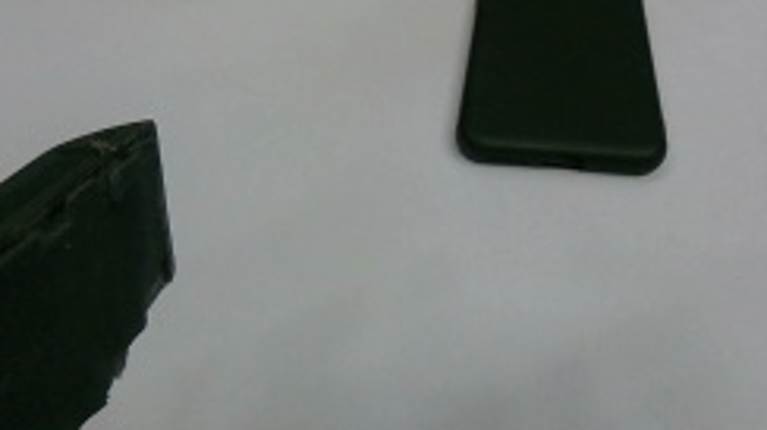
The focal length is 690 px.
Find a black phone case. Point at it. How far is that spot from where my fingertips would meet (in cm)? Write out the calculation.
Where the fingertips would meet: at (497, 172), depth: about 11.4 cm
Black phone case: at (564, 108), depth: about 26.2 cm
Forward = object depth - fingertip depth = 26.2 - 11.4 = 14.8 cm
Right of the fingertips: about 3.8 cm
Down from the fingertips: about -1.5 cm
Straight-line distance = sqrt(forward^2 + right^2 + down^2) = sqrt(14.8^2 + 3.8^2 + (-1.5)^2) = 15.4 cm
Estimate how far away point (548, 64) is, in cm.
28.3
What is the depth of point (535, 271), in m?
0.219
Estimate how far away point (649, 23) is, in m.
0.320
